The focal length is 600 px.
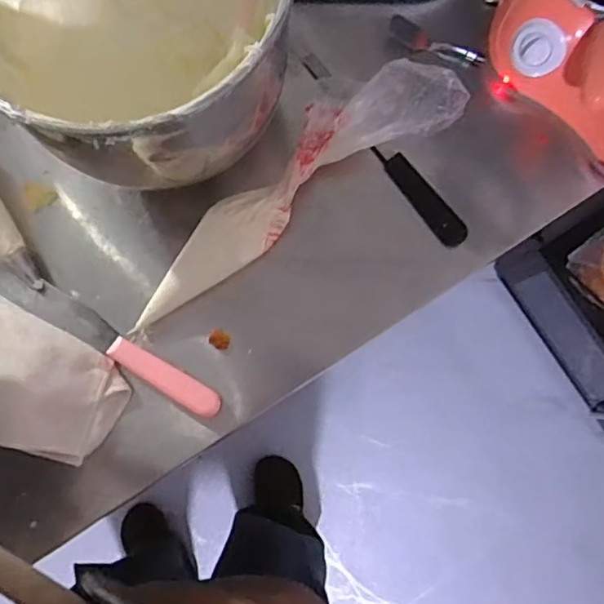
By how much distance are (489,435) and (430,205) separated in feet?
2.918

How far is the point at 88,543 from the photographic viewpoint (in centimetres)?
108.4

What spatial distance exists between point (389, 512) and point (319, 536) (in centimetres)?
16.6

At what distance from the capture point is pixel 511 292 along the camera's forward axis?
1254 millimetres

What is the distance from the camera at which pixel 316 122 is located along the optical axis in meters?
0.537

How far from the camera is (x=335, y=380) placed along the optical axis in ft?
4.006

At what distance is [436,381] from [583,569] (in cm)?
46.6

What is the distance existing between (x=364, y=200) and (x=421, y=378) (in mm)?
823

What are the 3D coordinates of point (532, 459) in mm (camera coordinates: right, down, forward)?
(486, 331, 1262)

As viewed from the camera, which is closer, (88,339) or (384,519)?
(88,339)

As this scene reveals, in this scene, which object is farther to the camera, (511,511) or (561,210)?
(511,511)

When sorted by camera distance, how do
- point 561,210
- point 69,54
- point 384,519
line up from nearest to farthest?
1. point 69,54
2. point 561,210
3. point 384,519

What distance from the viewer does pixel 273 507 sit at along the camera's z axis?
1177 millimetres

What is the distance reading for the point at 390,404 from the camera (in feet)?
4.330

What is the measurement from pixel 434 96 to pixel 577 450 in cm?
96.3

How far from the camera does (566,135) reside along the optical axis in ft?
1.918

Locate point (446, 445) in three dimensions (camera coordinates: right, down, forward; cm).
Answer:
(31.8, 31.4, 131.4)

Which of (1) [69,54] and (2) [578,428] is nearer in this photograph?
(1) [69,54]

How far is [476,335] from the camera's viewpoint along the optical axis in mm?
1299

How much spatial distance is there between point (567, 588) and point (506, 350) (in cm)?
49.2

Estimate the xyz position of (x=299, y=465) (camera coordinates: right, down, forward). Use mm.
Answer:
(-6, 334, 1221)

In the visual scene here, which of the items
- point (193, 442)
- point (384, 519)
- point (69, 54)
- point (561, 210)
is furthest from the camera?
point (384, 519)

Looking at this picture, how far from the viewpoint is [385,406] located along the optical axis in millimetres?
1319
